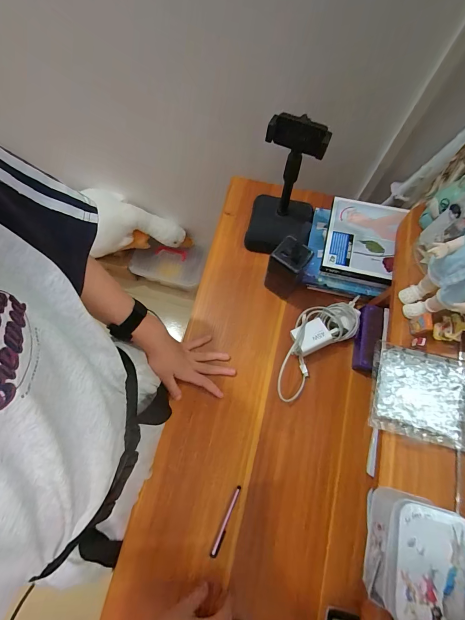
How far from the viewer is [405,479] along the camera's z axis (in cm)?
36.8

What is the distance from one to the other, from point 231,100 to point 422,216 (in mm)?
331

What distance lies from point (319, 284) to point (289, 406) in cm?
22.4

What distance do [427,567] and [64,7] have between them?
0.69 metres

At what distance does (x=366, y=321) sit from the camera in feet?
1.70

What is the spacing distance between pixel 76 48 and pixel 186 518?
69.7cm

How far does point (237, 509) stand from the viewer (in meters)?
0.46

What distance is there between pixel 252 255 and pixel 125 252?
777 millimetres

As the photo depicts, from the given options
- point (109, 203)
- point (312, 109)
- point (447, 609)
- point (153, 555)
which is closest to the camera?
point (447, 609)

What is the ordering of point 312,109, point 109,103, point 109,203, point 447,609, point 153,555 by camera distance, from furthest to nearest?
point 109,203, point 109,103, point 153,555, point 312,109, point 447,609

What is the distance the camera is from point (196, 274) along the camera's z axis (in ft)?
3.97

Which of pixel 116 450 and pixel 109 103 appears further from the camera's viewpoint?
pixel 109 103

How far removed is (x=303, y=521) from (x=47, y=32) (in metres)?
0.79

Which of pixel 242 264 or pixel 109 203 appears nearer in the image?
pixel 242 264

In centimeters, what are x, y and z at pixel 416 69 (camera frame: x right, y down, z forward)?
(27.0, -35.3, 43.0)

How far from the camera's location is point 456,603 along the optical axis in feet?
0.93

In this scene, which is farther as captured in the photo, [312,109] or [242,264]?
[242,264]

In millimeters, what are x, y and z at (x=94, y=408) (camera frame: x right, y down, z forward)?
(-130, 93, 276)

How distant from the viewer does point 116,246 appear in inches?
45.90

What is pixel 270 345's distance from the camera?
1.744ft

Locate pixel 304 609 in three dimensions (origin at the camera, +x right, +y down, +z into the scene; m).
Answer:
(0.104, 0.432, 0.423)

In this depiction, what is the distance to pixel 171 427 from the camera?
1.622 feet

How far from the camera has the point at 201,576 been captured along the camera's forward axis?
42.6cm
